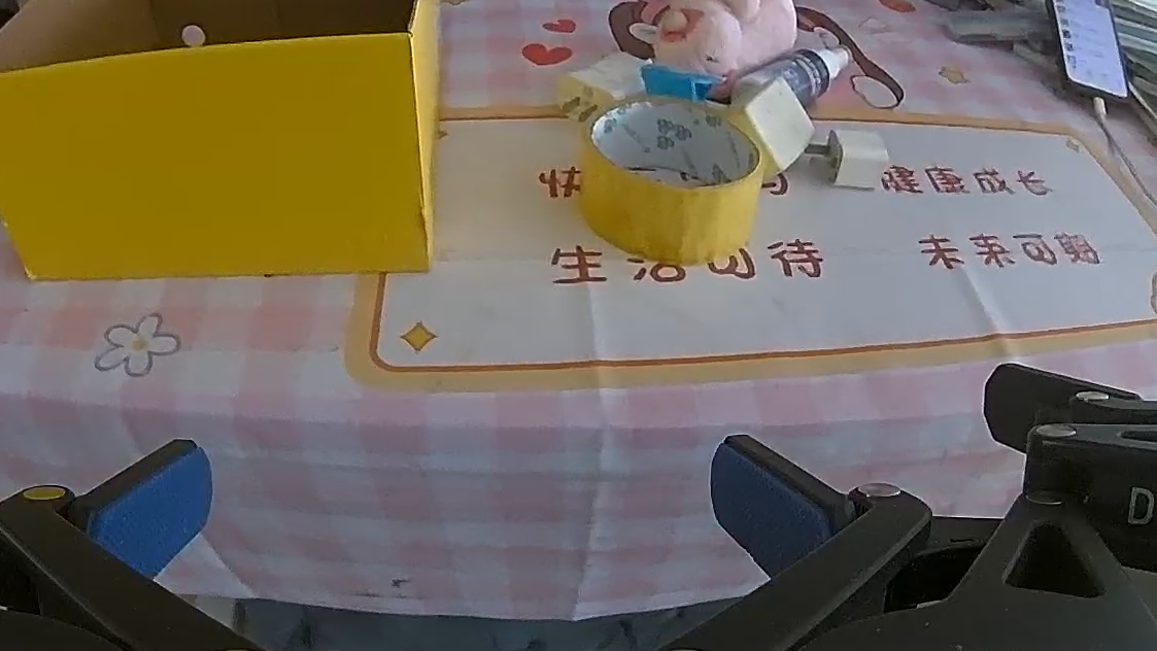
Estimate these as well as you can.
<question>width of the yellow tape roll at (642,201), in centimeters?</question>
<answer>8.3 cm.</answer>
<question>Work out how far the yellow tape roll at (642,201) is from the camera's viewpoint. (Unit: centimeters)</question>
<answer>33.6 cm.</answer>
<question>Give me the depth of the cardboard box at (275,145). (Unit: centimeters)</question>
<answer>30.3 cm.</answer>
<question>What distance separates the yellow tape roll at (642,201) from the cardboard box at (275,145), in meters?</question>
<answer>0.161 m.</answer>
